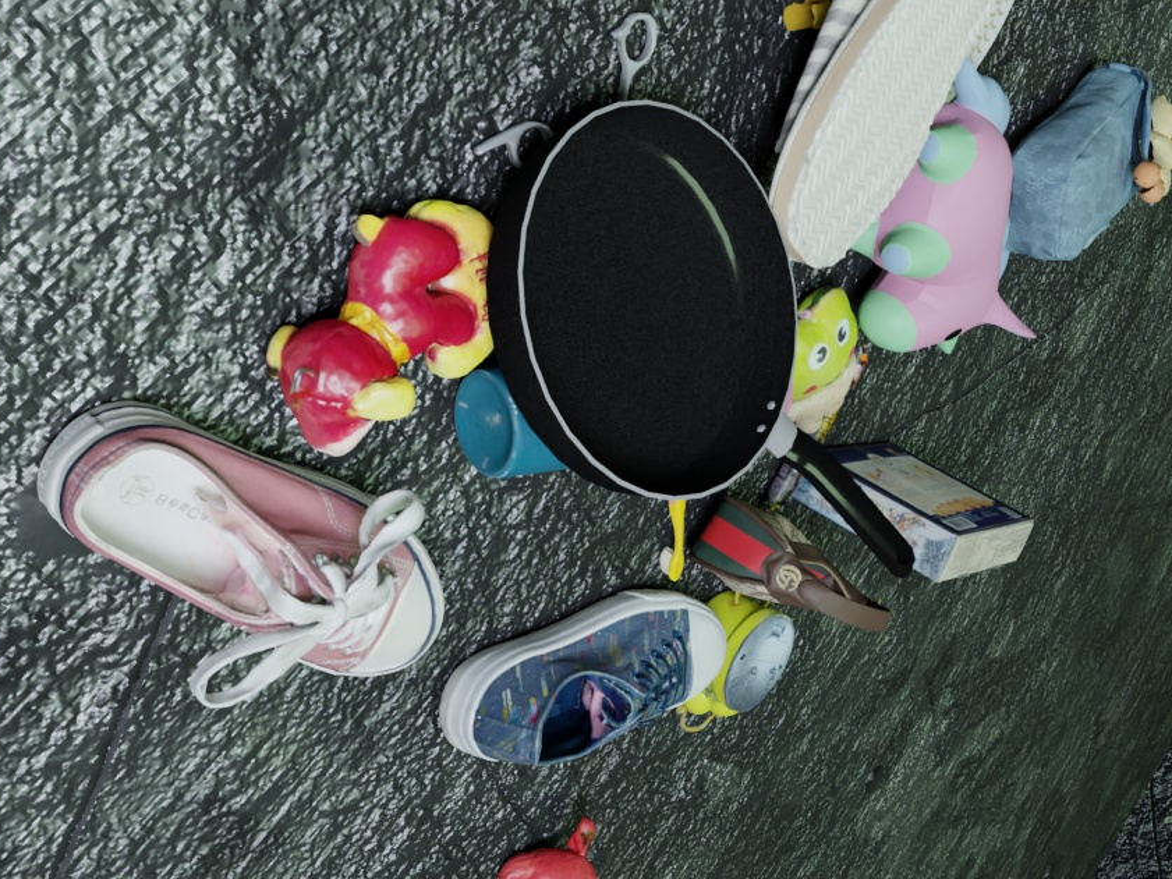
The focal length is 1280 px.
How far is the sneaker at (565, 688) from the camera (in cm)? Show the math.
Edge pixels: (445, 739), (720, 621)
Real size across the view ≈ 19.3 cm
Apparent size = √((720 − 445)² + (739 − 621)²) = 299 px
Depth = focal length × real size ÷ apparent size = 1280 × 19.3 ÷ 299 = 82.6 cm
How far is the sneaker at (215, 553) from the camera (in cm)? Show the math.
Edge pixels: (35, 489), (442, 624)
Real size across the view ≈ 19.8 cm
Apparent size = √((442 − 35)² + (624 − 489)²) = 429 px
Depth = focal length × real size ÷ apparent size = 1280 × 19.8 ÷ 429 = 59.1 cm
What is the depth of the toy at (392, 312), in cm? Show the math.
Edge pixels: (271, 372), (489, 223)
Real size across the view ≈ 12.3 cm
Apparent size = √((489 − 271)² + (372 − 223)²) = 264 px
Depth = focal length × real size ÷ apparent size = 1280 × 12.3 ÷ 264 = 59.6 cm
